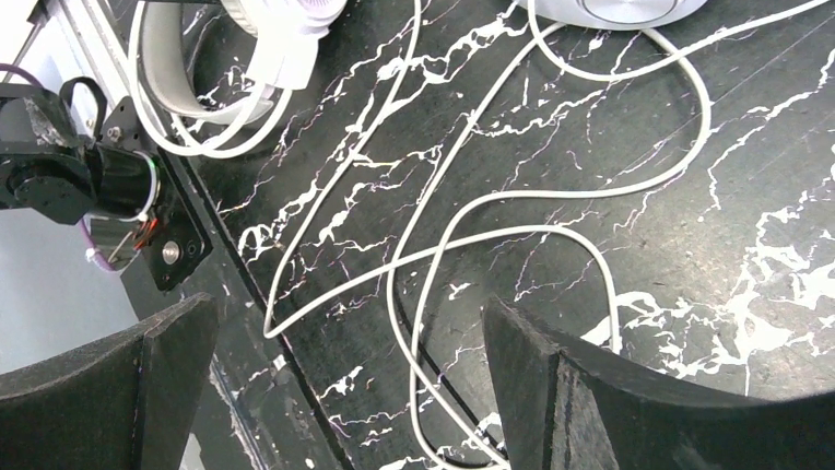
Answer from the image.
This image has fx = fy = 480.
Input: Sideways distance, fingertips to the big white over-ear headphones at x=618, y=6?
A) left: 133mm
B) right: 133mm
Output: B
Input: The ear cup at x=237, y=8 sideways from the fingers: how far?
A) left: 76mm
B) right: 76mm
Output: A
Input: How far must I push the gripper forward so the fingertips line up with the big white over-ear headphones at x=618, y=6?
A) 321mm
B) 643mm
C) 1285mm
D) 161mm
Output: D
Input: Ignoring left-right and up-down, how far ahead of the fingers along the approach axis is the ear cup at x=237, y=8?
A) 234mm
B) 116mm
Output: A
